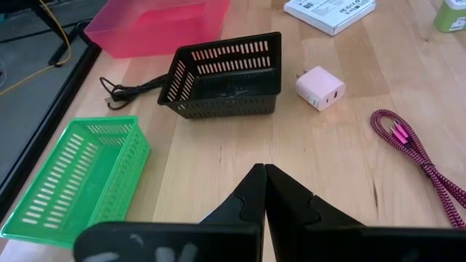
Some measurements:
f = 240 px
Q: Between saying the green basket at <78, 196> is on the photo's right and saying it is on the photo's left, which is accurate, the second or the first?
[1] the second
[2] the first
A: 1
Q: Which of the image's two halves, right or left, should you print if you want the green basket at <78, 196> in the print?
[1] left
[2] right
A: 1
